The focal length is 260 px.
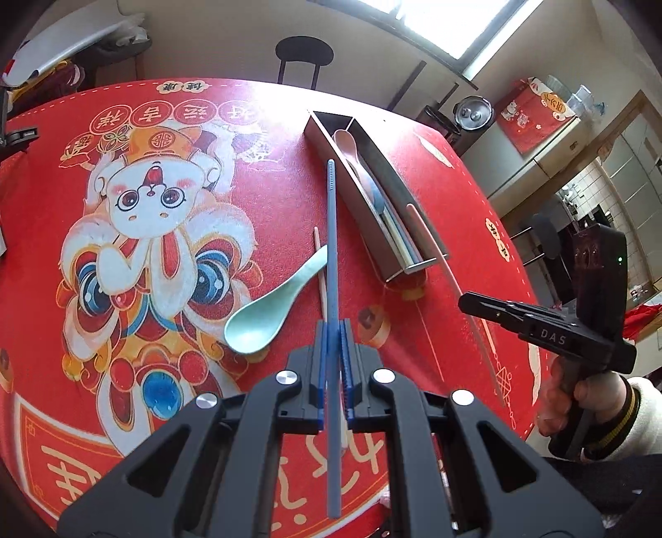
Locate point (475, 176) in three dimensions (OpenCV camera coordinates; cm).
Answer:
(111.5, -68.7, 165.4)

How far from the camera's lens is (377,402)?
7.4 centimetres

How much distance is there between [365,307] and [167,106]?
41.6 centimetres

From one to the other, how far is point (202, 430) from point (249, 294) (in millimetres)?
174

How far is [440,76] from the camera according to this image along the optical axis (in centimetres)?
114.9

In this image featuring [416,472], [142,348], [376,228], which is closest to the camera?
[416,472]

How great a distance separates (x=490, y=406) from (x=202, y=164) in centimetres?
50.3

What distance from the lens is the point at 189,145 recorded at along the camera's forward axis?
26.6cm

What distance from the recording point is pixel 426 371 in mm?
259

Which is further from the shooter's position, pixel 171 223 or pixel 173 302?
pixel 171 223

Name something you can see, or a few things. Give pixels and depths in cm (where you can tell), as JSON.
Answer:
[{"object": "mint green spoon", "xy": [269, 311], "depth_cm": 20.9}, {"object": "beige chopstick", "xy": [322, 289]}, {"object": "steel utensil tray", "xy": [414, 265]}, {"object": "blue chopstick", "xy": [331, 232]}]

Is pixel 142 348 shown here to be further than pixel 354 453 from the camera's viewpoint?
No

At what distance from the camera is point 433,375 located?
10.26 inches

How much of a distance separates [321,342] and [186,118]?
37.2cm

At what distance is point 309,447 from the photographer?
0.579 feet

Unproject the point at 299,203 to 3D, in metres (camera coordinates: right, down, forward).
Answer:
(-0.037, -0.074, 0.294)

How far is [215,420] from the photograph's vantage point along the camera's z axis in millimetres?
57

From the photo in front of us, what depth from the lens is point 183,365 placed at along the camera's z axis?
0.17 meters
